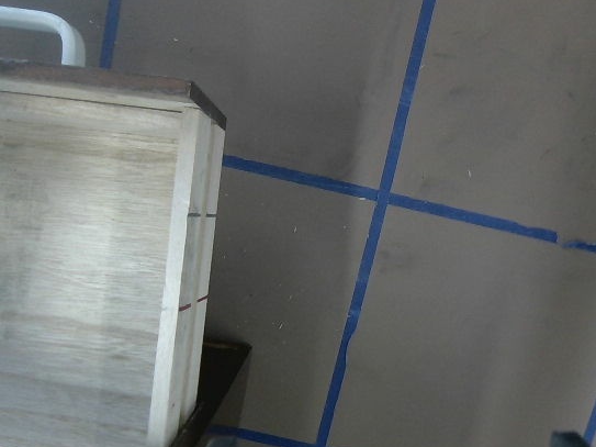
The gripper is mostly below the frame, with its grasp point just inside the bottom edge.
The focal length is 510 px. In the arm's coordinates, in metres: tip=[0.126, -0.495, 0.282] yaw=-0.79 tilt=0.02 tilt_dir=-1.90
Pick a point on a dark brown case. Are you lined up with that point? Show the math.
Dark brown case: at (214, 401)
Going straight down, the gripper lands at: (367, 287)
Error right in the image ≈ -0.108 m
Error up in the image ≈ -0.058 m
Image right, in the arm's axes = (cos(yaw), sin(yaw)) = (cos(-0.79), sin(-0.79)) = (0.704, -0.710)
Image up, in the arm's axes = (-sin(yaw), cos(yaw)) = (0.710, 0.704)
Move = error right · image right + error up · image up = -0.108 · (0.704, -0.710) + (-0.058) · (0.710, 0.704) = (-0.117, 0.036) m
New position = tip + move = (0.126, -0.495) + (-0.117, 0.036) = (0.009, -0.459) m
Distance to move = √((-0.117)² + 0.036²) = 0.122 m
Lined up (within 0.02 m)? 0.122 ≥ 0.02, so no
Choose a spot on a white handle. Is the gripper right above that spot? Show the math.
White handle: at (53, 20)
Going straight down, the gripper lands at: (367, 287)
Error right in the image ≈ -0.172 m
Error up in the image ≈ 0.177 m
Image right, in the arm's axes = (cos(yaw), sin(yaw)) = (cos(-0.79), sin(-0.79)) = (0.704, -0.710)
Image up, in the arm's axes = (-sin(yaw), cos(yaw)) = (0.710, 0.704)
Move = error right · image right + error up · image up = -0.172 · (0.704, -0.710) + 0.177 · (0.710, 0.704) = (0.005, 0.247) m
New position = tip + move = (0.126, -0.495) + (0.005, 0.247) = (0.131, -0.248) m
Distance to move = √(0.005² + 0.247²) = 0.247 m
Lined up (within 0.02 m)? 0.247 ≥ 0.02, so no
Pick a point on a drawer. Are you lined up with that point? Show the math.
Drawer: at (88, 270)
Going straight down, the gripper lands at: (367, 287)
Error right in the image ≈ -0.178 m
Error up in the image ≈ 0.036 m
Image right, in the arm's axes = (cos(yaw), sin(yaw)) = (cos(-0.79), sin(-0.79)) = (0.704, -0.710)
Image up, in the arm's axes = (-sin(yaw), cos(yaw)) = (0.710, 0.704)
Move = error right · image right + error up · image up = -0.178 · (0.704, -0.710) + 0.036 · (0.710, 0.704) = (-0.100, 0.152) m
New position = tip + move = (0.126, -0.495) + (-0.100, 0.152) = (0.026, -0.343) m
Distance to move = √((-0.100)² + 0.152²) = 0.182 m
Lined up (within 0.02 m)? 0.182 ≥ 0.02, so no
